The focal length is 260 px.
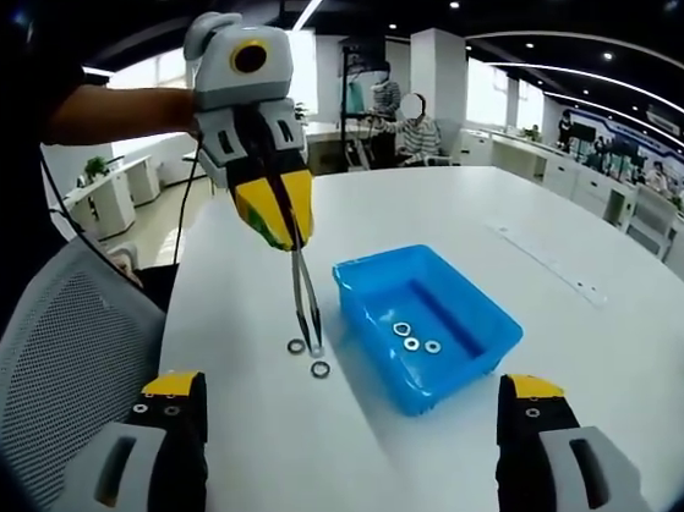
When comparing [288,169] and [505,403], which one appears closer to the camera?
[505,403]

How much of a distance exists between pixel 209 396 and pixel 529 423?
24.2cm

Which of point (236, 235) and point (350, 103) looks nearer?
point (236, 235)

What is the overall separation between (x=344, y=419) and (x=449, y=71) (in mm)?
4710

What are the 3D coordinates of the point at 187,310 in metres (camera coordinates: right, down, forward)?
(-0.201, 0.070, 0.288)

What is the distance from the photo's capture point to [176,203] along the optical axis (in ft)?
9.710

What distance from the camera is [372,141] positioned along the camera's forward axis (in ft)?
7.603

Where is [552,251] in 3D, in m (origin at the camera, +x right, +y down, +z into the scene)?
(0.412, -0.013, 0.385)

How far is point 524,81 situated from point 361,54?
532.1 cm

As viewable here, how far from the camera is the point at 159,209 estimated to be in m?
2.834

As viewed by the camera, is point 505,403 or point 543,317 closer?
point 505,403

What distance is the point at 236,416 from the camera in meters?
0.178

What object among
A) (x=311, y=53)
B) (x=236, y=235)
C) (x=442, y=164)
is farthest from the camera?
(x=311, y=53)

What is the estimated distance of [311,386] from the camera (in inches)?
8.15

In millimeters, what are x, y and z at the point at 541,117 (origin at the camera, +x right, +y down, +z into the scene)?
(4830, -3478, 4256)

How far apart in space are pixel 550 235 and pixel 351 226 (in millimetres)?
446

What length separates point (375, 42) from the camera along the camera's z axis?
4.453ft

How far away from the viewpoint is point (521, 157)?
259.6 centimetres

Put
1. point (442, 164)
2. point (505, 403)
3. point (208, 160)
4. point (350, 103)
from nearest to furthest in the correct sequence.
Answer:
point (505, 403)
point (208, 160)
point (350, 103)
point (442, 164)

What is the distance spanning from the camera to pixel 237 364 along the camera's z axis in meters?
0.225

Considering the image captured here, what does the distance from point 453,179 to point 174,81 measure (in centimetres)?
451.5

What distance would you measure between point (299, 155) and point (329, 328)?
0.177 m

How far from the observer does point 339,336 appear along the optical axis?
25.7cm
